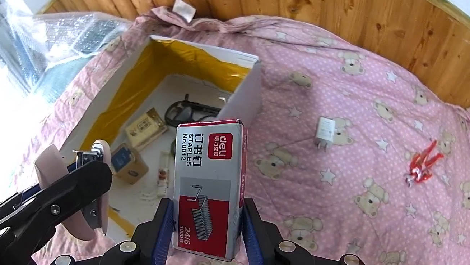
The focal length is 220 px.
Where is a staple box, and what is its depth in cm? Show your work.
Position in the image: (212, 149)
Opposite edges: (205, 256), (212, 121)
Size in the image = sqrt((212 - 205)**2 + (256 - 121)**2) = 135 px
True size ~ 7.1 cm
Distance = focal length * true size / size in the image = 220 * 7.1 / 135 = 11.6 cm
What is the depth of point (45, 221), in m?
0.08
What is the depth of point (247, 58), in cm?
30.1
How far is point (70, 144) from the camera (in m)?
0.33
